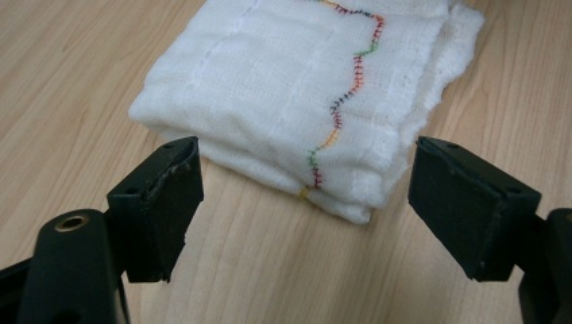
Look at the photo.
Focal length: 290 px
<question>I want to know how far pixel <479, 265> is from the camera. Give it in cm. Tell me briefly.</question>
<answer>Somewhere near 7.3 centimetres.</answer>
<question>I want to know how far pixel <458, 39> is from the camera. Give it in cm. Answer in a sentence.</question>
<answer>It's roughly 14.5 centimetres from the lens.</answer>
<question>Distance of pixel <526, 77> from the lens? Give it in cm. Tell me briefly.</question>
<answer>Approximately 14.6 centimetres.</answer>
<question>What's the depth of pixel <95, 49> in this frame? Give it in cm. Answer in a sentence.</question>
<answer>The depth is 22.8 centimetres.</answer>
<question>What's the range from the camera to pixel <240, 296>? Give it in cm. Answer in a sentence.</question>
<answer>The depth is 13.6 centimetres.</answer>
